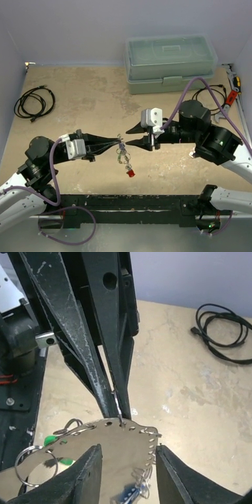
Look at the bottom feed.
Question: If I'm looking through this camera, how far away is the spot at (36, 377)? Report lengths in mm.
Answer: 552mm.

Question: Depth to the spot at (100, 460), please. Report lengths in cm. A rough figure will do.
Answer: 13cm.

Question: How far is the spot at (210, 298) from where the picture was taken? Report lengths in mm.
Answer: 788mm.

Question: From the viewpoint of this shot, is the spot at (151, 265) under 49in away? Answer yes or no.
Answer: Yes.

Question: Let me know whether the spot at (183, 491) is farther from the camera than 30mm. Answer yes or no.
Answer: Yes.

